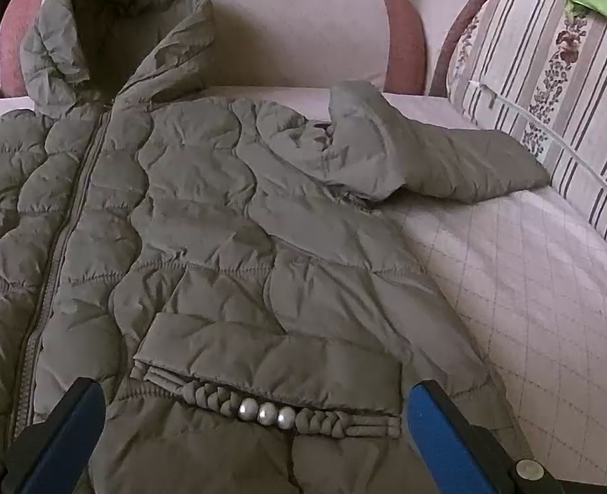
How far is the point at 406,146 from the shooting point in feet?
1.207

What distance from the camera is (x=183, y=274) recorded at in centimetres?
24.7

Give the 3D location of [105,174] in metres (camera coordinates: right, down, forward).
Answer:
(-0.182, -0.070, 0.344)

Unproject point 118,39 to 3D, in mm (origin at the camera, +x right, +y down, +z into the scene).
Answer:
(-265, -314, 507)

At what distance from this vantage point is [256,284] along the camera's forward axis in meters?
0.253

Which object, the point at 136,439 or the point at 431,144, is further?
the point at 431,144

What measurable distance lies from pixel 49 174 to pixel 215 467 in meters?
0.309

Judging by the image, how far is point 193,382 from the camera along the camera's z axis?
0.606ft

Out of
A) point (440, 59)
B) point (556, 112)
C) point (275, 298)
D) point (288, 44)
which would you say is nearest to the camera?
point (275, 298)

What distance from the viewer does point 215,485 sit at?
0.148 meters

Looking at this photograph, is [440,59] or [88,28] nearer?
[88,28]

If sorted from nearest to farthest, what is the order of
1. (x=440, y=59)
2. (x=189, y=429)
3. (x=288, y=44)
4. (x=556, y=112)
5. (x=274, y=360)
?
1. (x=189, y=429)
2. (x=274, y=360)
3. (x=556, y=112)
4. (x=288, y=44)
5. (x=440, y=59)

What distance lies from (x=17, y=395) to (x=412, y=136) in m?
0.392

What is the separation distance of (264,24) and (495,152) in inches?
16.65

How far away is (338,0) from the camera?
653 mm

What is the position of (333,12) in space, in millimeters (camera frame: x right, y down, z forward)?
(64, -421, 650)

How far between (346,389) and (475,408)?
0.240 ft

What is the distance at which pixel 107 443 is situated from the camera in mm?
150

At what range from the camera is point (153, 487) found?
5.49 inches

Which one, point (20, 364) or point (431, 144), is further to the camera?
point (431, 144)

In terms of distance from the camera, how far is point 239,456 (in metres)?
0.163

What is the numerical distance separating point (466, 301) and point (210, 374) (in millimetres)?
227

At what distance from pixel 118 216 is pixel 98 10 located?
394mm
